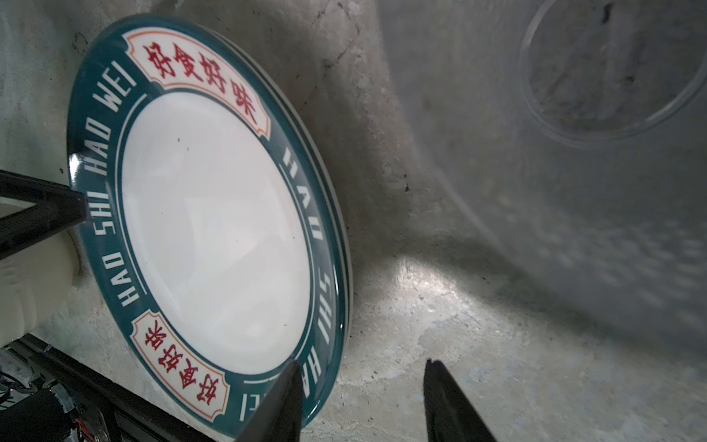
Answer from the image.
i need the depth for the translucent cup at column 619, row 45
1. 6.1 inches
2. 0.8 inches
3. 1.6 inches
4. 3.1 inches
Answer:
4
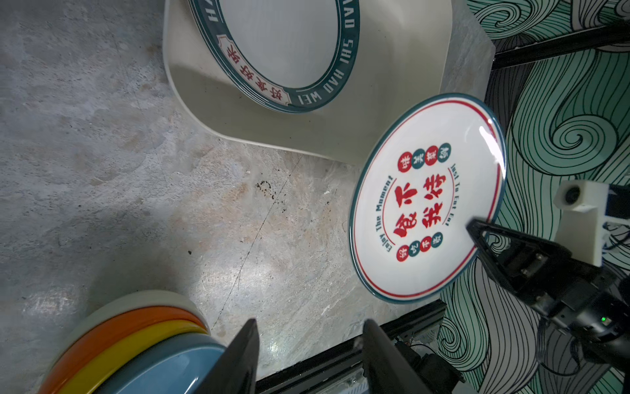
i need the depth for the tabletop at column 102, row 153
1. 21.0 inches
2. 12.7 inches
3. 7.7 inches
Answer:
3
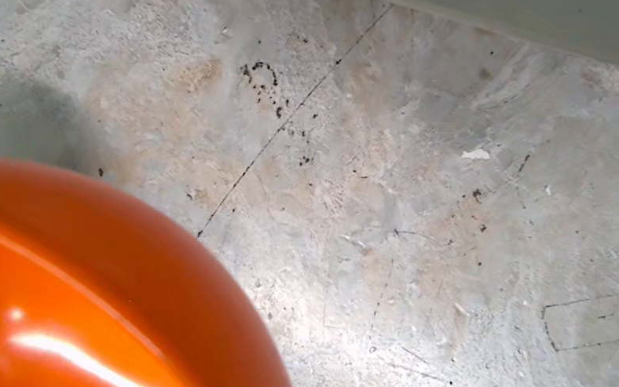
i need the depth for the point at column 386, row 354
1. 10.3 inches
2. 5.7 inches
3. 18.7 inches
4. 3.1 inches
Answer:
1
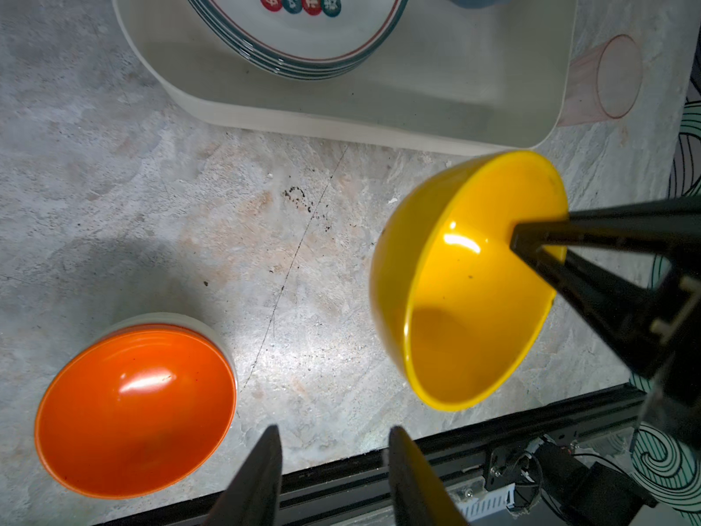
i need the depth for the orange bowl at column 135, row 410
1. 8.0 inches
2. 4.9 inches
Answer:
1
